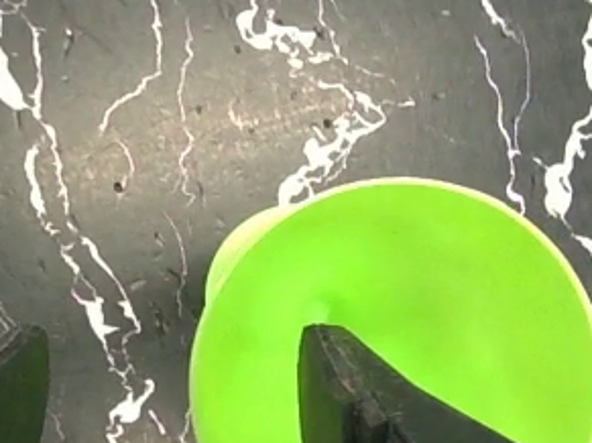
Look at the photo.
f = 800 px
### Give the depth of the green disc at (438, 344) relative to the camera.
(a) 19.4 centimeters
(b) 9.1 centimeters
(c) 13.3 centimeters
a

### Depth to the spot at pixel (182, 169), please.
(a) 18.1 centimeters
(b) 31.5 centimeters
b

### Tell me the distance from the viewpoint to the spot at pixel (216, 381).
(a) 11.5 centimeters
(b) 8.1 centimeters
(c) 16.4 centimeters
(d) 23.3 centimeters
c

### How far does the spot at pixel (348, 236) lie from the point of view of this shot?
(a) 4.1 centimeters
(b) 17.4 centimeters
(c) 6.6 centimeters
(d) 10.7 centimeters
b

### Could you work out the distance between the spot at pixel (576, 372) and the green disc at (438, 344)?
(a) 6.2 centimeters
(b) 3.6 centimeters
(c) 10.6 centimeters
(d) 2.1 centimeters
b

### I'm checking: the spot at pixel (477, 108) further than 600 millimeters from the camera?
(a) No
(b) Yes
a

